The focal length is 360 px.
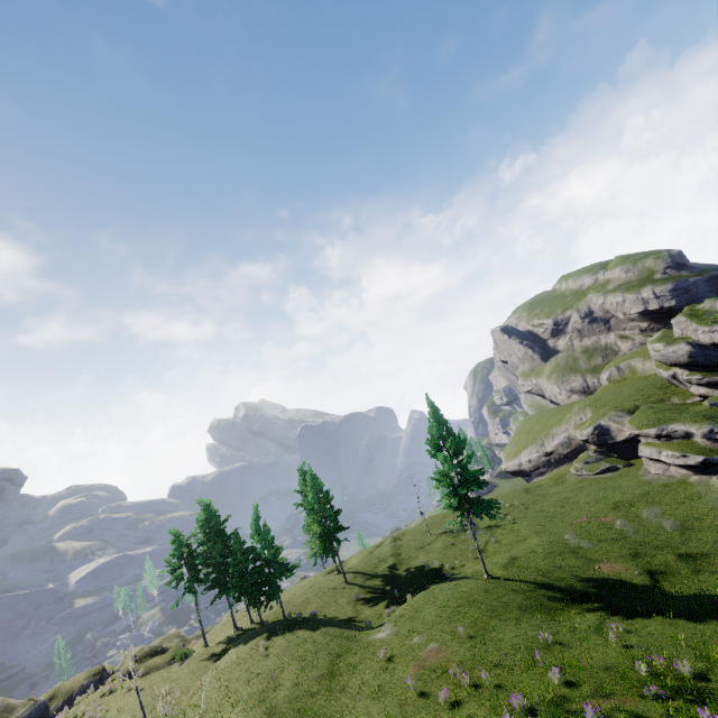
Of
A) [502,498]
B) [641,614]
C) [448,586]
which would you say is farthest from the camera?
[502,498]

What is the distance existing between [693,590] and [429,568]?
68.2 ft

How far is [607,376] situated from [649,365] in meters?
5.41

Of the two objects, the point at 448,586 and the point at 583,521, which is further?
the point at 583,521

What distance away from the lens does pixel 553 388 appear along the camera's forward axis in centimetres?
6762

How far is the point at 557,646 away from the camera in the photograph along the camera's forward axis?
18625mm

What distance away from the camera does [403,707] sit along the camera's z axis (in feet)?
59.2

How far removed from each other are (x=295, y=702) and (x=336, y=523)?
21.0m

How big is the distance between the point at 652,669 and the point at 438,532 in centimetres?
3036

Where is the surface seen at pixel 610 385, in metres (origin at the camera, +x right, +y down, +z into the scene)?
(38.48, 4.03, 54.84)

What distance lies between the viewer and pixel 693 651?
1731 centimetres

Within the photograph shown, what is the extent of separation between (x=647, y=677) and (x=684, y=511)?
72.7 feet

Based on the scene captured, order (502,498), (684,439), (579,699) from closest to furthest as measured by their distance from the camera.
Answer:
1. (579,699)
2. (684,439)
3. (502,498)

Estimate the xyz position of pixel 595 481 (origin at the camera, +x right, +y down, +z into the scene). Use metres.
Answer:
(27.98, 14.55, 42.53)

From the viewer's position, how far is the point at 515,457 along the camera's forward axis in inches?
2329

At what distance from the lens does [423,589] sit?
33125 millimetres

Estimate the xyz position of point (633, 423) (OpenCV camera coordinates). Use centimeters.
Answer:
(3123, 734, 4088)

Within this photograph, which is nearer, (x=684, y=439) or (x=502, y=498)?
(x=684, y=439)

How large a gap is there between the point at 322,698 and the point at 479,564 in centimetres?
1835

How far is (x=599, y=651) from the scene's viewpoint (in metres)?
18.4

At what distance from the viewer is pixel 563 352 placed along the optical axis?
233ft

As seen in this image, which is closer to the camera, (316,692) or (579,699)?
(579,699)

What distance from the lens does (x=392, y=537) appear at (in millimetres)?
49438
